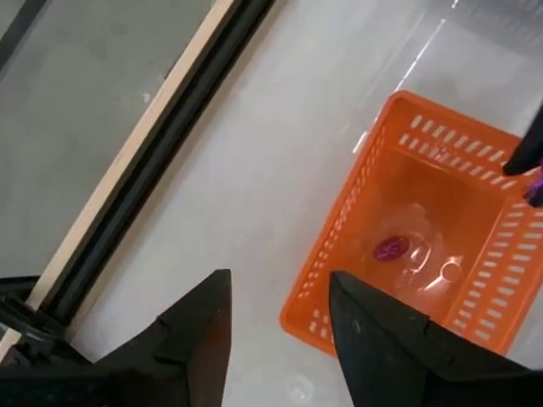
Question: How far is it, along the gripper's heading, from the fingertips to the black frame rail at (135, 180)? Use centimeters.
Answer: Approximately 19.0 cm

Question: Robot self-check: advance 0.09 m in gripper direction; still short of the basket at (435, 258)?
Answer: Yes

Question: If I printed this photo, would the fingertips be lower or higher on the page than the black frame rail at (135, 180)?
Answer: Lower

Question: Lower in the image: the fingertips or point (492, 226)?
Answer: The fingertips

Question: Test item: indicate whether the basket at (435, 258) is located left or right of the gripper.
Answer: Right

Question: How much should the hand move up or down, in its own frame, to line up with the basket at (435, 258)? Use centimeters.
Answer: 5.8 cm down

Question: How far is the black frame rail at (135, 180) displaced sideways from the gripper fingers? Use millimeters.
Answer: 95 mm to the left

